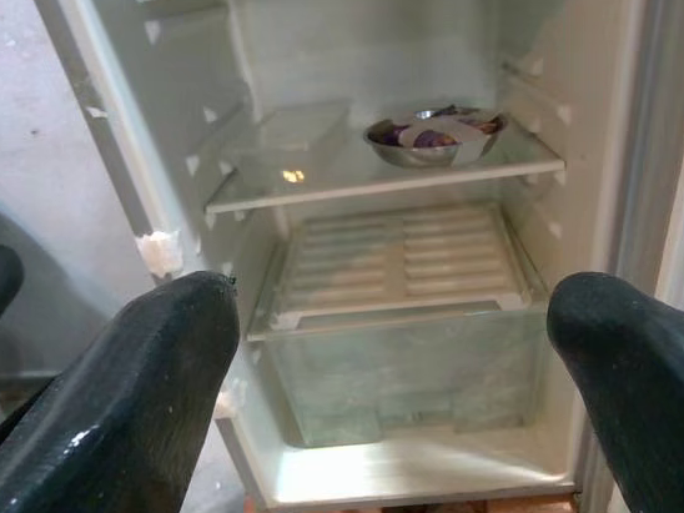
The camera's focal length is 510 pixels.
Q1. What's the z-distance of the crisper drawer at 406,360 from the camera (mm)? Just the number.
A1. 631

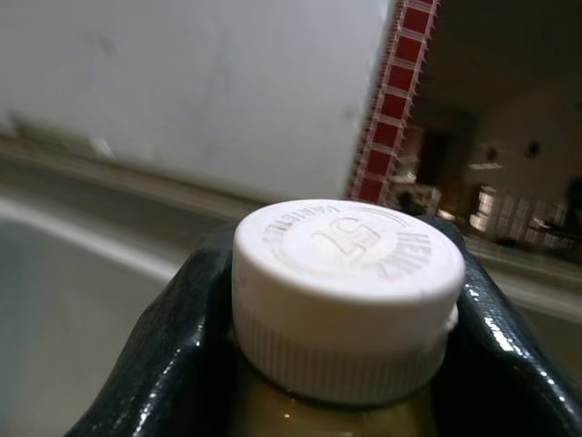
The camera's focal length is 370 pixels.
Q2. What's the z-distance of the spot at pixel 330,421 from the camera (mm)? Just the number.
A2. 58

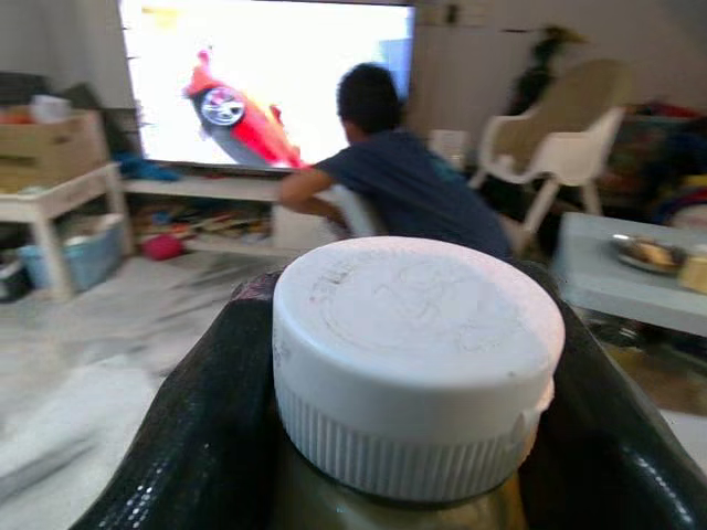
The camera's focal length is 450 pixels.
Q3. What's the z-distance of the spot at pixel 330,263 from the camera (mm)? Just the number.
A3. 68

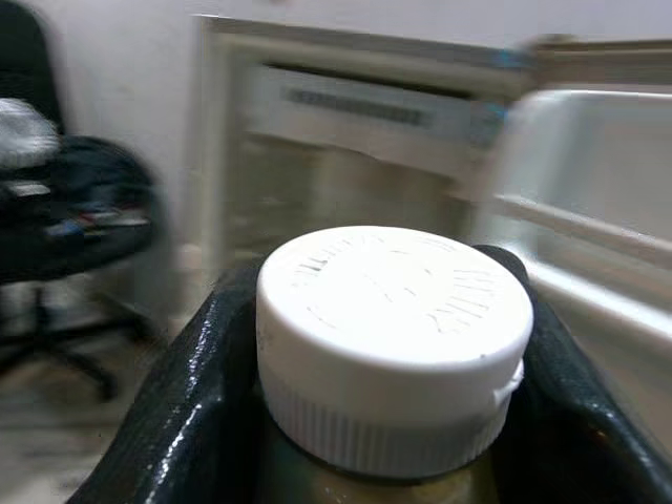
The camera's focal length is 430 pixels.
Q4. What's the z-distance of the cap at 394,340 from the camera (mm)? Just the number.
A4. 55

